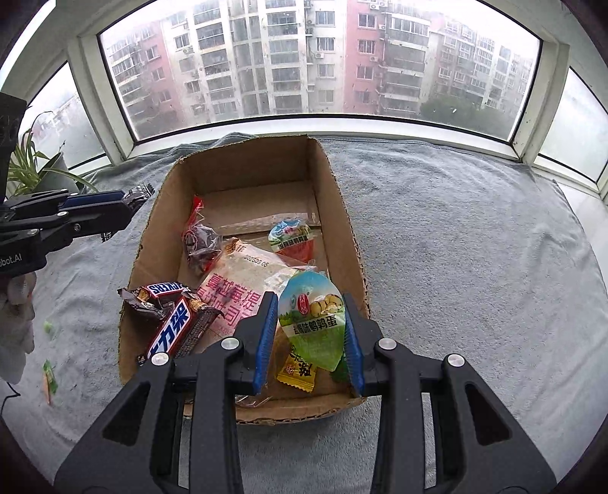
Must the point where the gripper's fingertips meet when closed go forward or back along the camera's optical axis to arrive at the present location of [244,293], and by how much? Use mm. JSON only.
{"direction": "forward", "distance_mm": 21}

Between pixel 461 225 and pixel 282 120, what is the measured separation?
31.9 centimetres

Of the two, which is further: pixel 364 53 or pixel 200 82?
pixel 200 82

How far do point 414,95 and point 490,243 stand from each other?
0.271 metres

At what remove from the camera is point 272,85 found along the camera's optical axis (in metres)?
0.317

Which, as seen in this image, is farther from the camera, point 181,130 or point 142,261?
point 181,130

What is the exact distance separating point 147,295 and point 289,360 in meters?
0.112

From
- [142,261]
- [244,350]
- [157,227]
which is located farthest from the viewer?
[157,227]

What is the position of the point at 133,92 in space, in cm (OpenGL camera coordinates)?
(-32.7, 28.3, -28.6)

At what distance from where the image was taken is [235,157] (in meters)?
0.252

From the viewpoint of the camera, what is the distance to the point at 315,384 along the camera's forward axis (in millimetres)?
151

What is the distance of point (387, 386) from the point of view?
0.196 ft

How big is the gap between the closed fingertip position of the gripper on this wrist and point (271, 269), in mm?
42

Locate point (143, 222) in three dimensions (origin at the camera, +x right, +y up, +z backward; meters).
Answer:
(-0.221, 0.025, -0.264)

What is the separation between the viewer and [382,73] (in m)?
0.289

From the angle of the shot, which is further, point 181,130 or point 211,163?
point 181,130

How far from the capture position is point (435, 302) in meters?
0.187

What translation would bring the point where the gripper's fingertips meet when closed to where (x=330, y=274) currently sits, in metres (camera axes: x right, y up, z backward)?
(0.021, 0.007, -0.078)

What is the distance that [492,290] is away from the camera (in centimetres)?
18.5

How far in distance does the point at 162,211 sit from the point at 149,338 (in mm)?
123

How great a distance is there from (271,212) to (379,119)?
267 millimetres

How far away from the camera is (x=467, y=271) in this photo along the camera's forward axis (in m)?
0.202

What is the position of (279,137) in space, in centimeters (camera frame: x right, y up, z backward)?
(-2.8, 11.6, -24.2)

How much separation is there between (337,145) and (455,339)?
305 millimetres

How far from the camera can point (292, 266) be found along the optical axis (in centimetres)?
15.9

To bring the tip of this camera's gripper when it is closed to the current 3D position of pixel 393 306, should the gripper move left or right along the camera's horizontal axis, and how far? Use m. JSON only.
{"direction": "right", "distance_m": 0.075}

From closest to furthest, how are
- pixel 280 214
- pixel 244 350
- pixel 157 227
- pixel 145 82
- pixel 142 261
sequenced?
pixel 244 350
pixel 142 261
pixel 157 227
pixel 280 214
pixel 145 82
